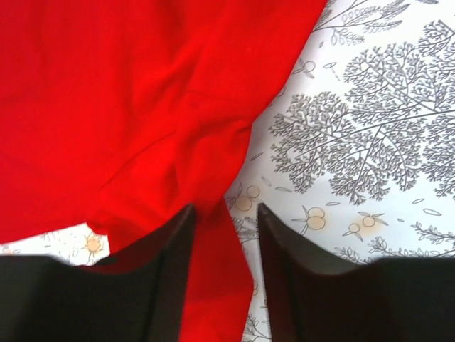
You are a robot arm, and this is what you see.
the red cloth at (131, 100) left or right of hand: left
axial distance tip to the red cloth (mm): 76
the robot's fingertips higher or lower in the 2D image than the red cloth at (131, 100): lower
